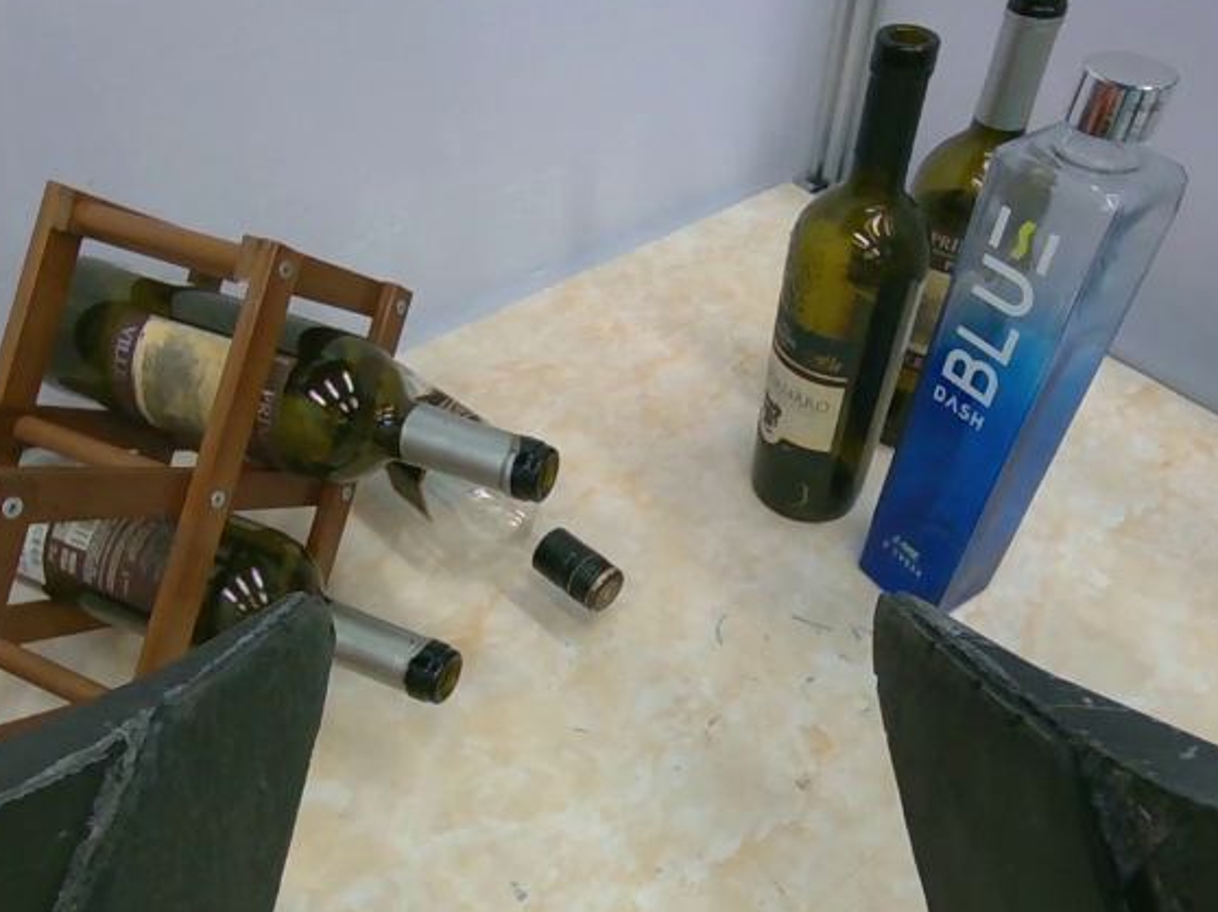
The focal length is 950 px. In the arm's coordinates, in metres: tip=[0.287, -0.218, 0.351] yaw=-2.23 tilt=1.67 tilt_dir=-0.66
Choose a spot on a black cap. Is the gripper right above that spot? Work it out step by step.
Black cap: at (566, 561)
Spot straight below the gripper: below the picture
Error right in the picture: about -0.024 m
Error up in the picture: about 0.263 m
Picture right, in the arm's axes = (cos(yaw), sin(yaw)) = (cos(-2.23), sin(-2.23)) = (-0.612, -0.790)
Picture up, in the arm's axes = (-sin(yaw), cos(yaw)) = (0.790, -0.612)
Move = error right * picture right + error up * picture up = -0.024 * (-0.612, -0.790) + 0.263 * (0.790, -0.612) = (0.222, -0.142) m
New position = tip + move = (0.287, -0.218) + (0.222, -0.142) = (0.509, -0.360) m
Length of the move = sqrt(0.222^2 + (-0.142)^2) = 0.264 m
Lined up (within 0.02 m)? 0.264 >= 0.02, so no
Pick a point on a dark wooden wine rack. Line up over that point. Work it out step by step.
Dark wooden wine rack: at (27, 492)
Spot straight below the gripper: below the picture
Error right in the picture: about -0.199 m
Error up in the picture: about 0.139 m
Picture right, in the arm's axes = (cos(yaw), sin(yaw)) = (cos(-2.23), sin(-2.23)) = (-0.612, -0.790)
Picture up, in the arm's axes = (-sin(yaw), cos(yaw)) = (0.790, -0.612)
Move = error right * picture right + error up * picture up = -0.199 * (-0.612, -0.790) + 0.139 * (0.790, -0.612) = (0.232, 0.072) m
New position = tip + move = (0.287, -0.218) + (0.232, 0.072) = (0.519, -0.146) m
Length of the move = sqrt(0.232^2 + 0.072^2) = 0.243 m
Lined up before moving (within 0.02 m)? 0.243 >= 0.02, so no
